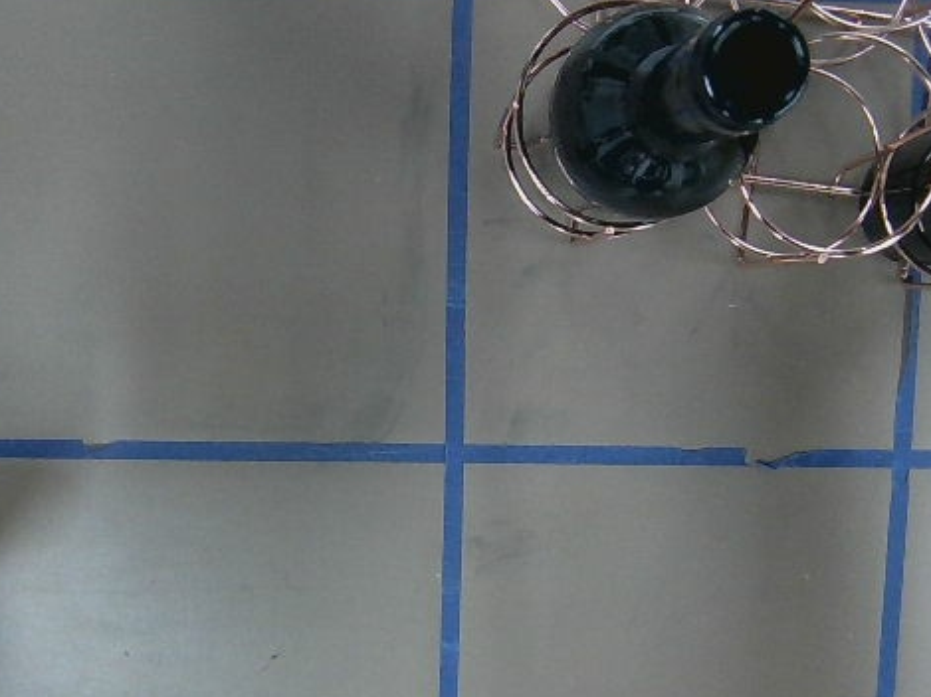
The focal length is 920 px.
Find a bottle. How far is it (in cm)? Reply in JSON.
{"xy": [662, 101], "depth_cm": 25.6}
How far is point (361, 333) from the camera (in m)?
0.468
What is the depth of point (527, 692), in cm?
48.9
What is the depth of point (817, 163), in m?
0.467
